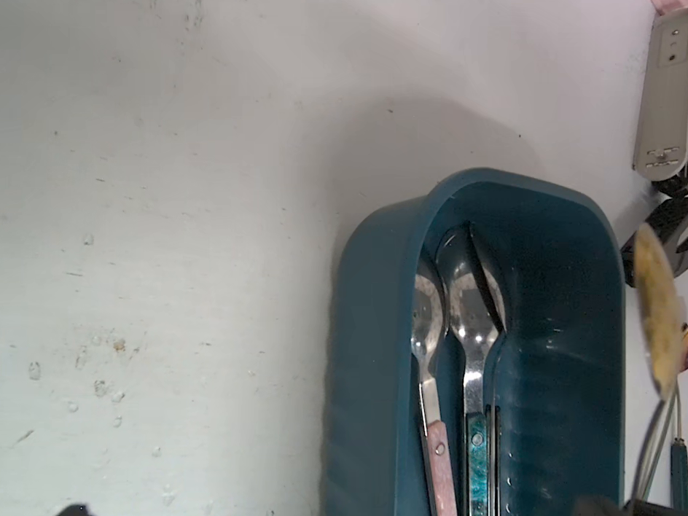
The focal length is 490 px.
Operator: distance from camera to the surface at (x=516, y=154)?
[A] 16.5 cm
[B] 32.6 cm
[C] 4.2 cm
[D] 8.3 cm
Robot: B
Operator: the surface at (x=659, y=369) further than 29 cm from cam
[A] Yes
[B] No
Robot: A
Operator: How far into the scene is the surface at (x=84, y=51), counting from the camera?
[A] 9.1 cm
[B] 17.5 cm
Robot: B
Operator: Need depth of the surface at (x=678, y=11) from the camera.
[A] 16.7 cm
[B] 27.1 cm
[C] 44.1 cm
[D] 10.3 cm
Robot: C
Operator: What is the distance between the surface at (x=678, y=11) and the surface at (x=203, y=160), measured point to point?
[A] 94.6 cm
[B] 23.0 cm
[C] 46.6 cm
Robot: C
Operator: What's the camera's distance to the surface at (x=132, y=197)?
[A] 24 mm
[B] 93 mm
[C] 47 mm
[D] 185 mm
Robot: D
